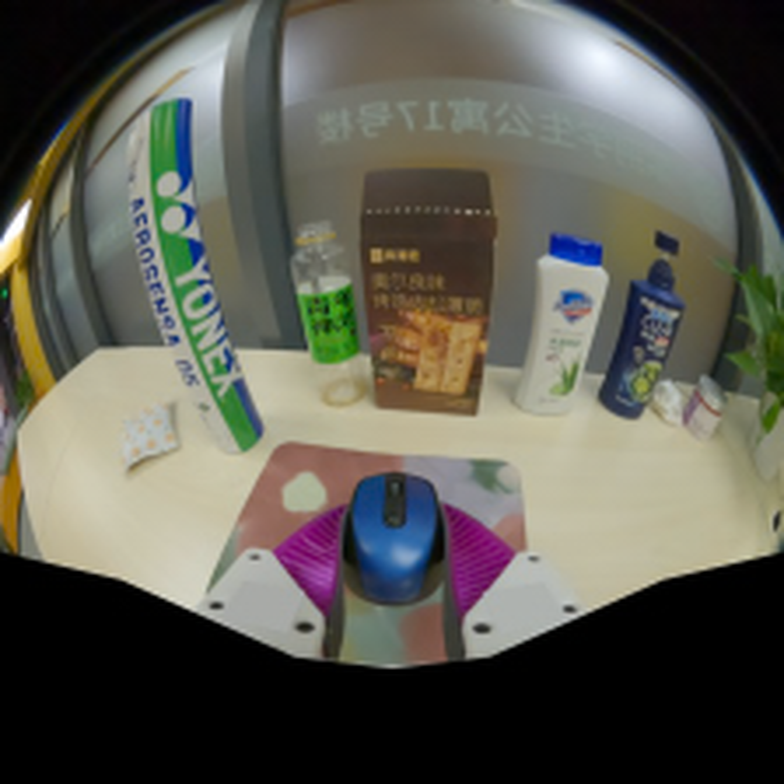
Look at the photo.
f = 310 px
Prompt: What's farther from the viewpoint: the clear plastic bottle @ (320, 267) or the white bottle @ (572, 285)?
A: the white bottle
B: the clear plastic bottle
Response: B

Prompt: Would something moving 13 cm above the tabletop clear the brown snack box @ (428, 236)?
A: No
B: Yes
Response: A

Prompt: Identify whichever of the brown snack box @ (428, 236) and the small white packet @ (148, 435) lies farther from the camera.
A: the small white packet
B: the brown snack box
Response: A

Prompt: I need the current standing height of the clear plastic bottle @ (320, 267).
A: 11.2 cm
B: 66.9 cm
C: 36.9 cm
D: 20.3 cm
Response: D

